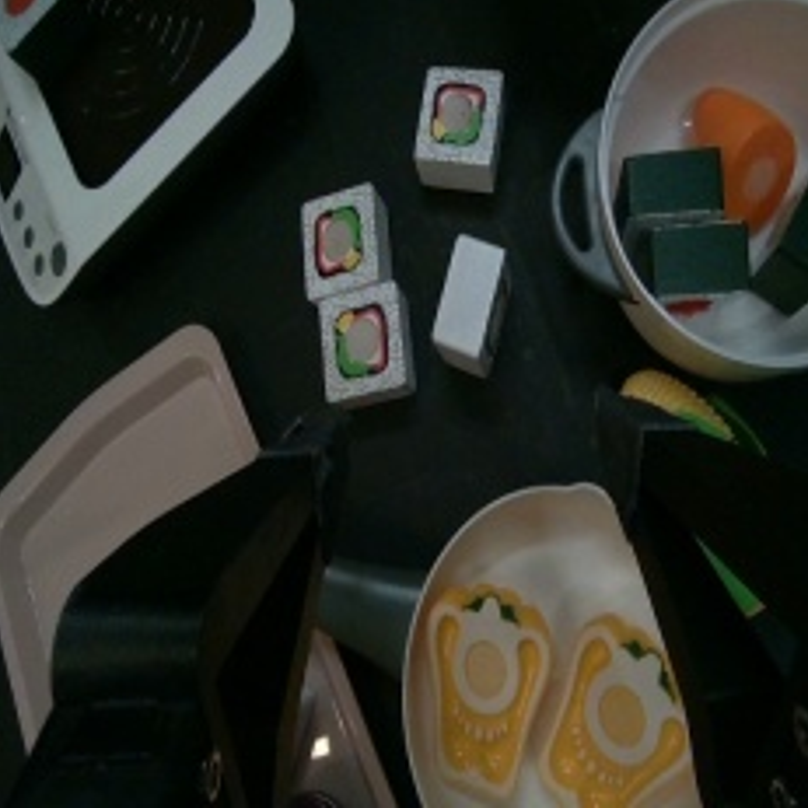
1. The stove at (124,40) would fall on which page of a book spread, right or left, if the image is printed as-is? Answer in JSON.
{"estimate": "left"}
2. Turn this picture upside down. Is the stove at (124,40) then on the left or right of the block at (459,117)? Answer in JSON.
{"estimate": "right"}
